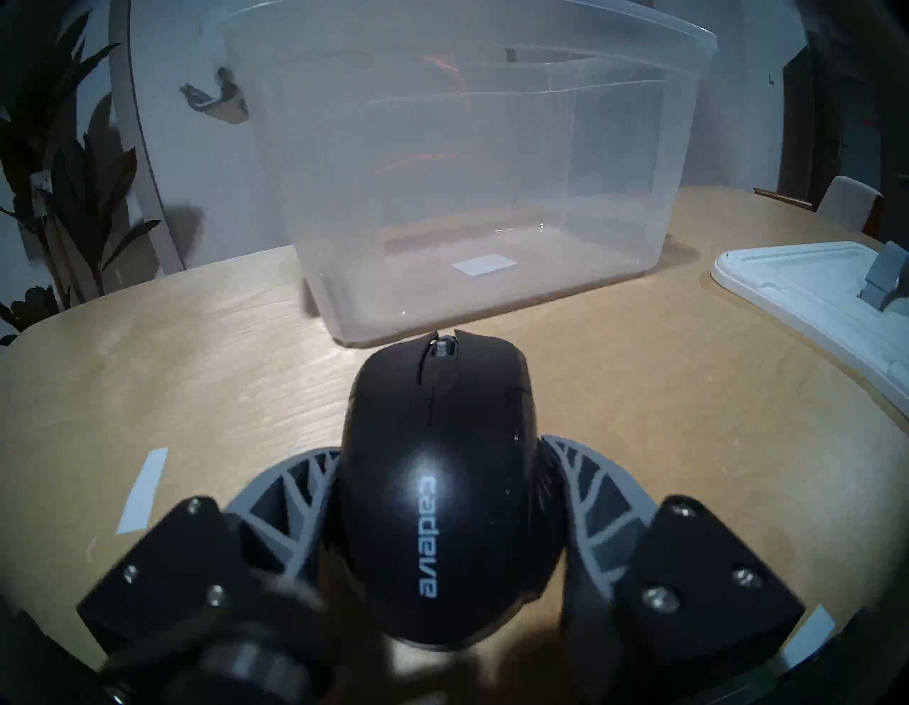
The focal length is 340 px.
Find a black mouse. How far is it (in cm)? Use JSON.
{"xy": [449, 498], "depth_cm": 7.8}
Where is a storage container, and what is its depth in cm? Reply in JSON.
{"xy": [465, 157], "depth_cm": 15.3}
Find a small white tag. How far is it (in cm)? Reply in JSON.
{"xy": [490, 263], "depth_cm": 19.1}
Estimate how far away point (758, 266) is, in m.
0.220
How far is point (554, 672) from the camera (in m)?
0.067
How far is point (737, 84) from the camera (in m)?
1.503
